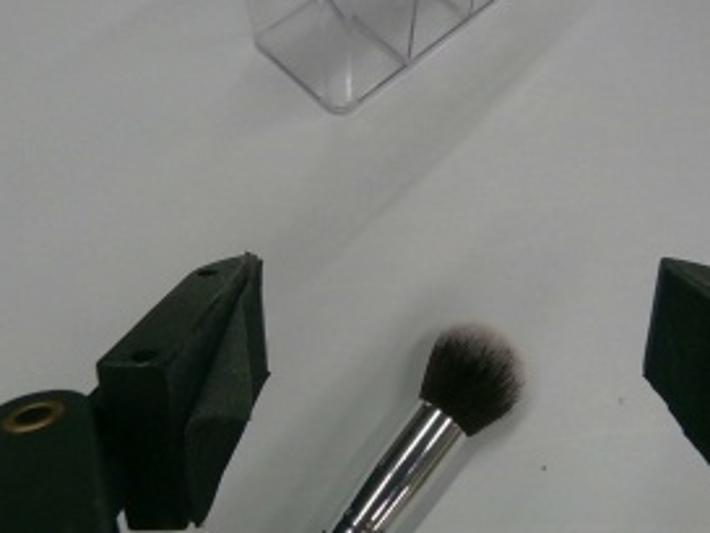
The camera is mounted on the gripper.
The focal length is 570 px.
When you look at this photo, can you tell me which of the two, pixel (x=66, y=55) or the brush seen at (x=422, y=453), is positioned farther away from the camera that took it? pixel (x=66, y=55)
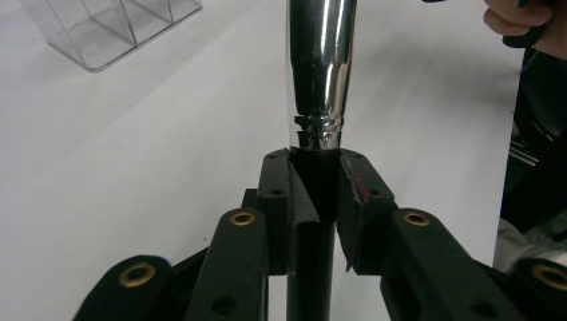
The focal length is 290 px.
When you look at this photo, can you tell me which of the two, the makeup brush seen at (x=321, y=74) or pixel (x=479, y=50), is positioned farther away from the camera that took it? pixel (x=479, y=50)
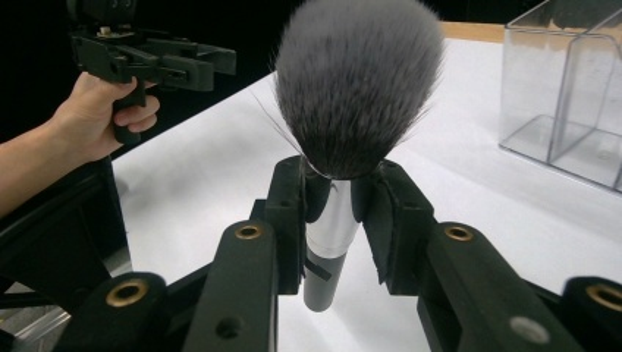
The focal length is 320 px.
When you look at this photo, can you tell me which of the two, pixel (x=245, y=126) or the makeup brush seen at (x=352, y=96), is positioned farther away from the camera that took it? pixel (x=245, y=126)
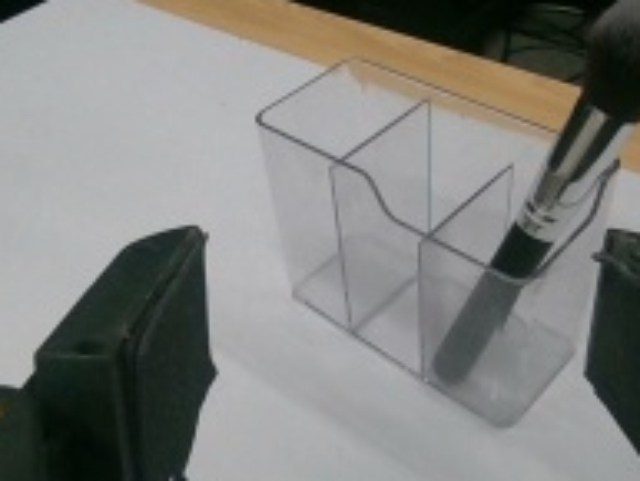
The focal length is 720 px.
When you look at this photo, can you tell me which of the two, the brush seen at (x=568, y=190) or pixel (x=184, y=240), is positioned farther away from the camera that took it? the brush seen at (x=568, y=190)
